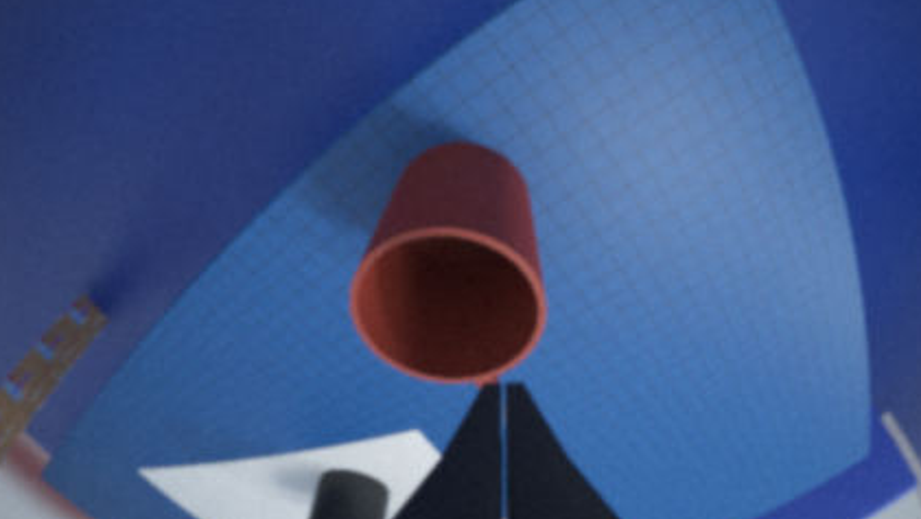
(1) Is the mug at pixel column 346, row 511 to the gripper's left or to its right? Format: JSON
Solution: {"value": "left"}
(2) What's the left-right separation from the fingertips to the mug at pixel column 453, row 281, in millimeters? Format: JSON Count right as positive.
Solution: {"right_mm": -25}
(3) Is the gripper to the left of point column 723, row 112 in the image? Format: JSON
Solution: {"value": true}
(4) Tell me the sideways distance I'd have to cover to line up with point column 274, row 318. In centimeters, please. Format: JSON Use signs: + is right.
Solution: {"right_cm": -16}
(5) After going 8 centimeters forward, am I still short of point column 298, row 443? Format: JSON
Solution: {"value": true}
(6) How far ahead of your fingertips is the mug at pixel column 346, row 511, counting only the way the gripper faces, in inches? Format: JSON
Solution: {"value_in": 4}
